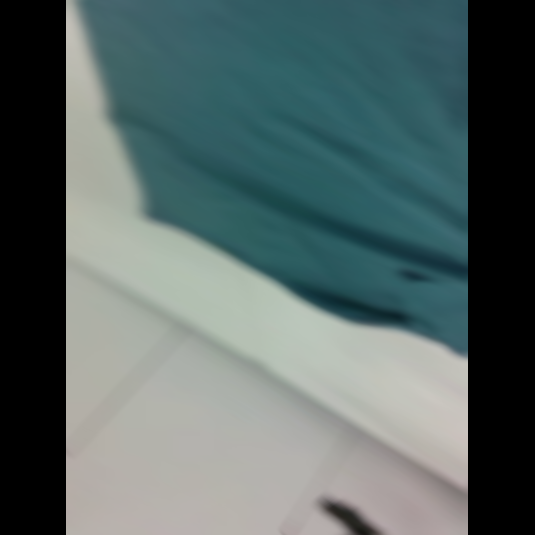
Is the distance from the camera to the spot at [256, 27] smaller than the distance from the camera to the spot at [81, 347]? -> Yes.
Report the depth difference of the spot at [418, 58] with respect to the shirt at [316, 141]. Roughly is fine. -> -11cm.
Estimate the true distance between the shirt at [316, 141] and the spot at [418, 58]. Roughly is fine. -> 13cm.
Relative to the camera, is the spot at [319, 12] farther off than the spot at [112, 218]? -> No.
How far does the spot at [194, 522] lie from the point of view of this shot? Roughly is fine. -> 88cm.
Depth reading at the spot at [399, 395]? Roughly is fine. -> 72cm.
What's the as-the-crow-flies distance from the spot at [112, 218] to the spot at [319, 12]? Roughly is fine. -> 64cm.
